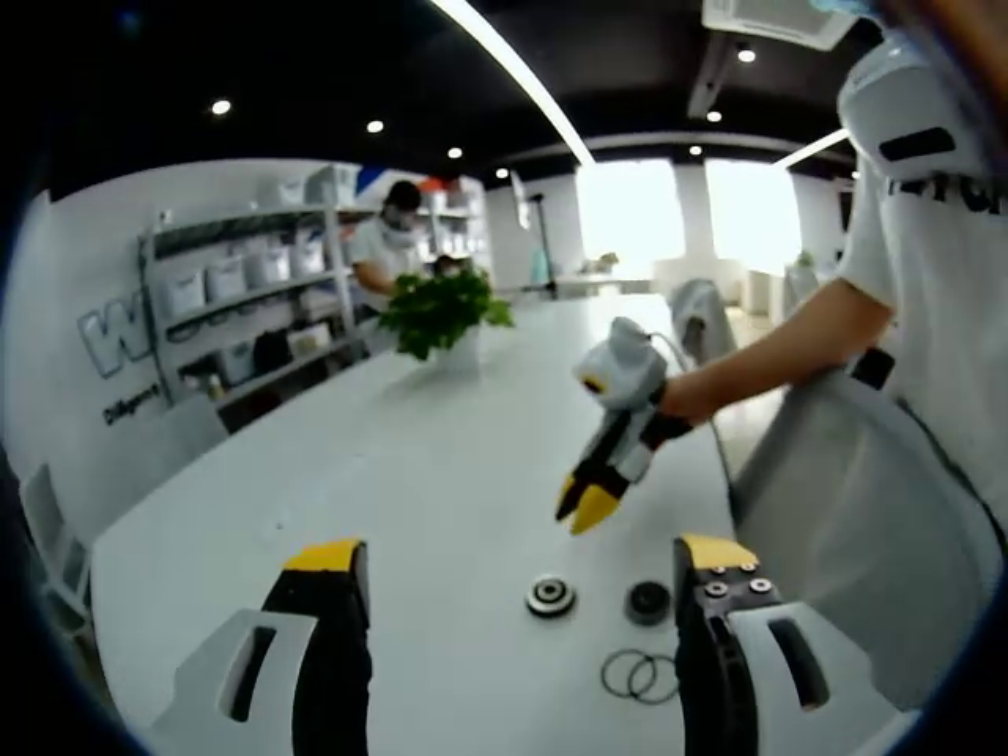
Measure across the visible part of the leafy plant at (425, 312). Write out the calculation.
True span: about 29.3 cm
Edge pixels: (386, 327), (490, 288)
Span in pixels = sqrt((490 - 386)^2 + (327 - 288)^2) = 111 px
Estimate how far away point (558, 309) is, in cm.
170.5
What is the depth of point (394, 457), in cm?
55.0
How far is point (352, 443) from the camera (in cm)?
61.9
